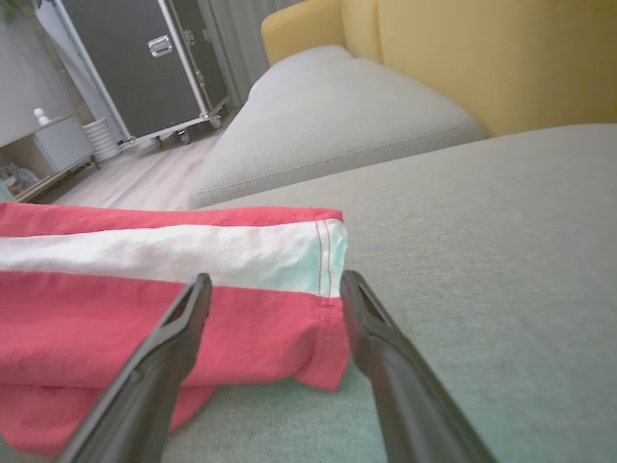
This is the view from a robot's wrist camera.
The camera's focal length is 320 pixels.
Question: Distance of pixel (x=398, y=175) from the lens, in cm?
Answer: About 34.8 centimeters

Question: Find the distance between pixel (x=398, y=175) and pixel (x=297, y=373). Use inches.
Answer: About 9.8 inches

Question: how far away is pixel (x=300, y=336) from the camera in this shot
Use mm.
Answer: About 150 millimeters

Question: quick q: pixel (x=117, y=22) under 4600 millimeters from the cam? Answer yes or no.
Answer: Yes

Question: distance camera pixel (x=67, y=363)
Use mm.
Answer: About 134 millimeters

